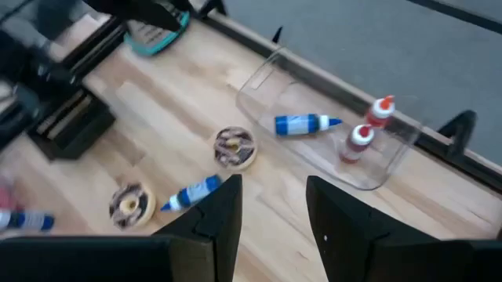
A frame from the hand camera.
Q: distance gripper fingertips→the white cap at pixel (361, 140)?
A: It measures 29.8 cm.
